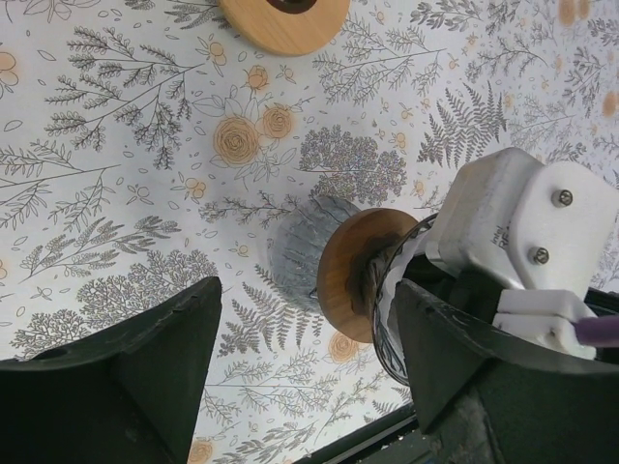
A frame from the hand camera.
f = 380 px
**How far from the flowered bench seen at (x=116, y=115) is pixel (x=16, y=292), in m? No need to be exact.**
around 0.14 m

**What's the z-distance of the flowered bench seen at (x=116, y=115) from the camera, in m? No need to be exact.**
around 0.27 m

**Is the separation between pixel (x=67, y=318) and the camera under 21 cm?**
no

